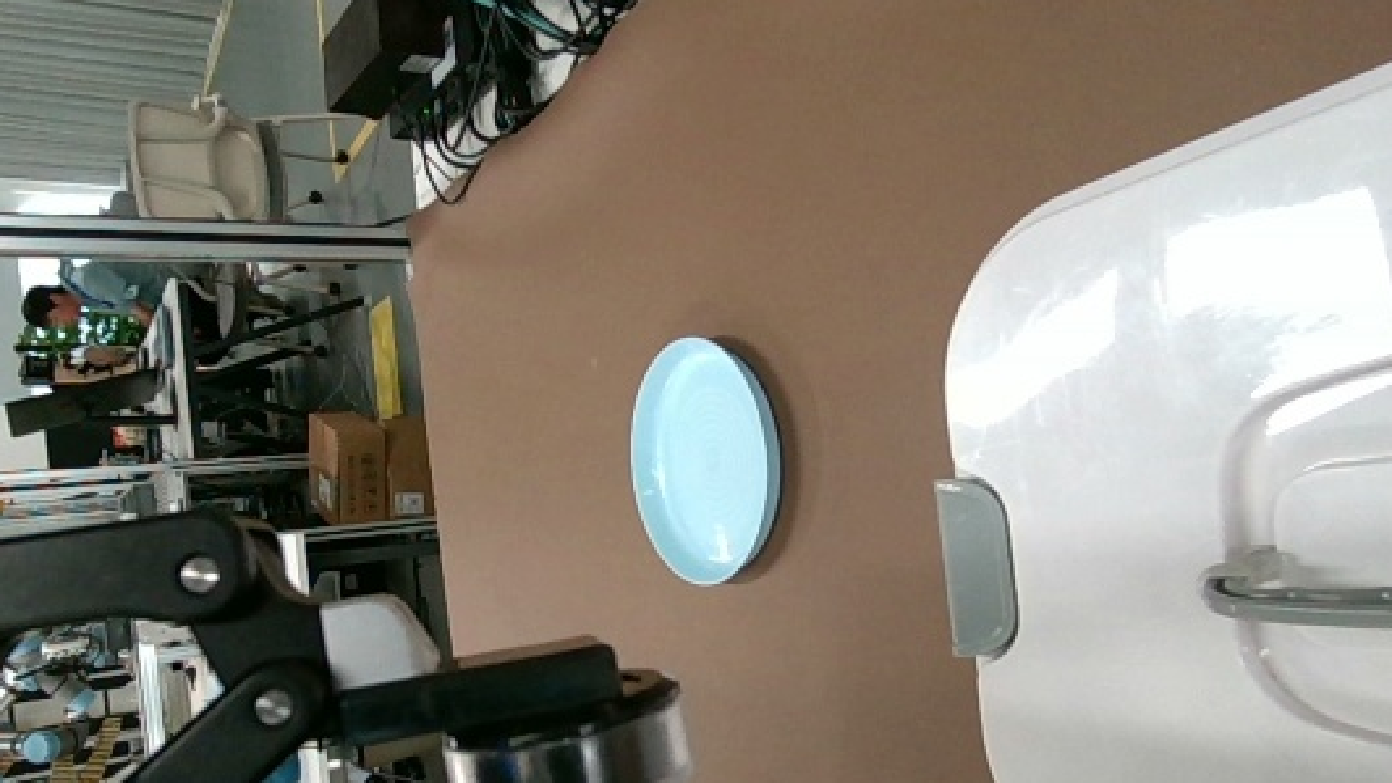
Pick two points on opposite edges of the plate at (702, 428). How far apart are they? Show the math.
Real span ≈ 18.5 cm
Edge pixels: (706, 341), (706, 585)
Span in the image = 585 - 341 = 244 px
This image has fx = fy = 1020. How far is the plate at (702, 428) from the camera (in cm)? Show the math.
Depth = focal length · real span / span in the image = 1020 · 18.5 / 244 = 77.3 cm
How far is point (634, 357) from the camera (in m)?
0.87
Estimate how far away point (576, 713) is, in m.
0.14
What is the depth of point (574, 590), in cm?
101.1
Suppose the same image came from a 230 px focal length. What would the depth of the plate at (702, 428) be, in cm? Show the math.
Depth = focal length · real span / span in the image = 230 · 18.5 / 244 = 17.4 cm
